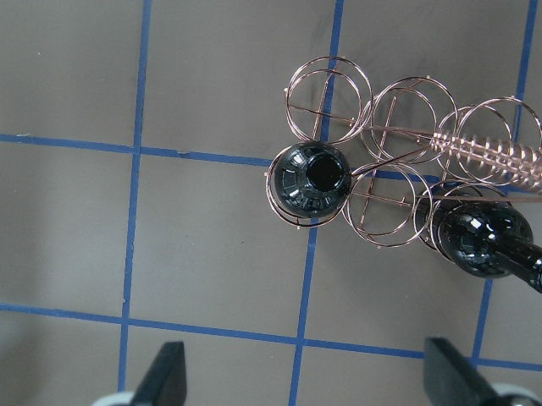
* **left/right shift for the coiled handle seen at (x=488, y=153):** 9.1 cm right
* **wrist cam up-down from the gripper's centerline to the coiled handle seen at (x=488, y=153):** 8.0 cm up
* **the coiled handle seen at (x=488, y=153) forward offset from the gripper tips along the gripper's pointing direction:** 3.4 cm
